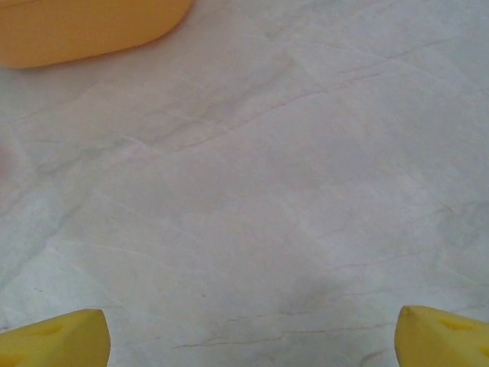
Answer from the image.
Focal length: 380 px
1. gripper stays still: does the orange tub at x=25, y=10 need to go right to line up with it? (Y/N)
Y
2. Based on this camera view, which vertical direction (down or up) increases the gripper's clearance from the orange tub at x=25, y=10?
down
